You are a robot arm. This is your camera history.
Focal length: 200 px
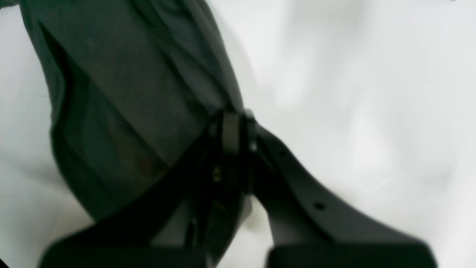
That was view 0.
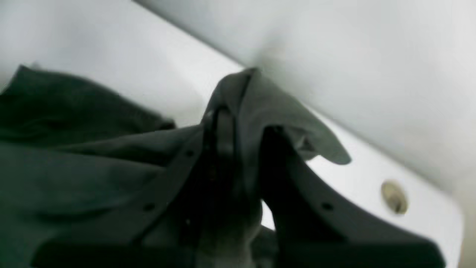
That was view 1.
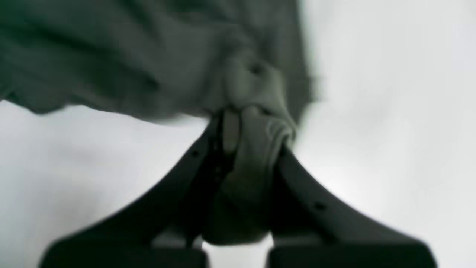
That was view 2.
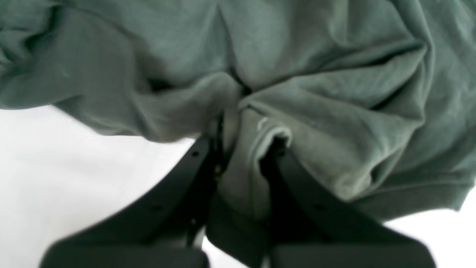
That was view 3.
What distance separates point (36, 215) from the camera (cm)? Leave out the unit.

19.9

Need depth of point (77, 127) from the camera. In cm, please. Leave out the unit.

19.2

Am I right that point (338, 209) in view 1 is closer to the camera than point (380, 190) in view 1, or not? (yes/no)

Yes.

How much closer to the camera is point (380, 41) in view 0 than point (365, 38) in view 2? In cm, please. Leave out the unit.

10.0

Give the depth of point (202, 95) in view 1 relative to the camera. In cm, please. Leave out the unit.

39.2

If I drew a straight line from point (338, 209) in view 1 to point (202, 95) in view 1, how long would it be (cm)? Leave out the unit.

36.1

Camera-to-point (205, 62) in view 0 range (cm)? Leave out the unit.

13.3

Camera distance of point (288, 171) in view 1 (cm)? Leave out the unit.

7.7

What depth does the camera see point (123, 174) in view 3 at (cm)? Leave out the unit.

19.2

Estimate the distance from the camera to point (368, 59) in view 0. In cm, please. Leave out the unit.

14.8

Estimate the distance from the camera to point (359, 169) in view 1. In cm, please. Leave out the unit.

42.0

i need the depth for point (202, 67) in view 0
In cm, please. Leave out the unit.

13.3

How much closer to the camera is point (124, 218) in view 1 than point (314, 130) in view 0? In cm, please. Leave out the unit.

10.4

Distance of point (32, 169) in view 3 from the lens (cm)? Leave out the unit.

19.6

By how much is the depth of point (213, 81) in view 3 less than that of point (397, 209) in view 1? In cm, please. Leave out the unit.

27.2

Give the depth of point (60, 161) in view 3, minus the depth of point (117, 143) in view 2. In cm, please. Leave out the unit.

-3.2

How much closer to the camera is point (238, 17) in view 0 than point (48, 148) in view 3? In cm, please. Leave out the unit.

3.9

